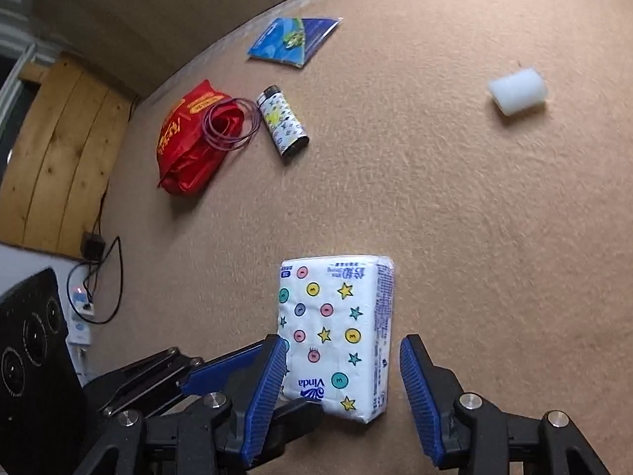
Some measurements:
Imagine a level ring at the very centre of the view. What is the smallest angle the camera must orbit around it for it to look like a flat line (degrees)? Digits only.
52
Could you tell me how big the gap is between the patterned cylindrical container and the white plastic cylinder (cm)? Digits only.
11.8
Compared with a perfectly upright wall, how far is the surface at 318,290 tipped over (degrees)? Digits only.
88
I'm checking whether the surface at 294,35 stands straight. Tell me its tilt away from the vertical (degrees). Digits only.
89
